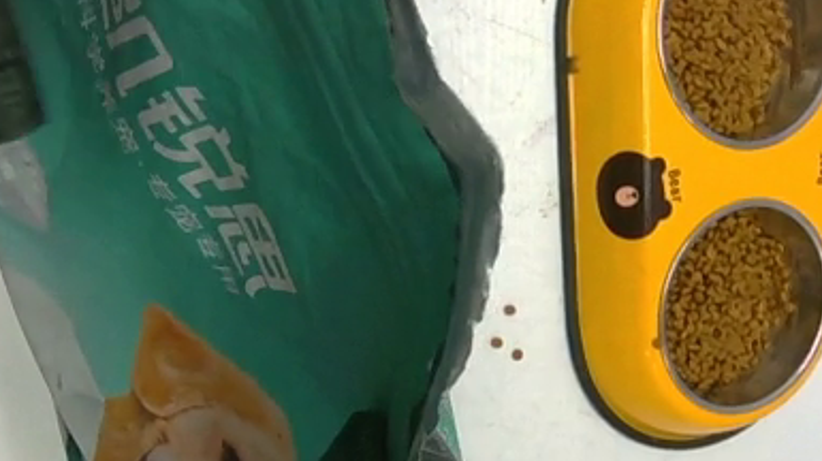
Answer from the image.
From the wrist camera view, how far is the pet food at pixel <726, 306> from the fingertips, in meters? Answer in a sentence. The pet food at pixel <726, 306> sits 0.430 m from the gripper's fingertips.
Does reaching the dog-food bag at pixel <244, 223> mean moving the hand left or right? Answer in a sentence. Horizontally, the dog-food bag at pixel <244, 223> is offset from the gripper to the left.
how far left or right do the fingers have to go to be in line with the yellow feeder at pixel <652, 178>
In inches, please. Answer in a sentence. Seen from the wrist camera, the yellow feeder at pixel <652, 178> is offset from the fingertips by 5.8 in right.
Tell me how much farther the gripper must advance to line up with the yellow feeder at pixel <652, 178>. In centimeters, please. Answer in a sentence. Projected onto the approach axis, the distance from the fingertips to the yellow feeder at pixel <652, 178> comes to 30.2 cm.
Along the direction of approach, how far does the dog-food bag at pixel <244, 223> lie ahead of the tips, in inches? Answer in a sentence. Moving straight along its axis, the tool tip reaches the level of the dog-food bag at pixel <244, 223> after 1.0 in.
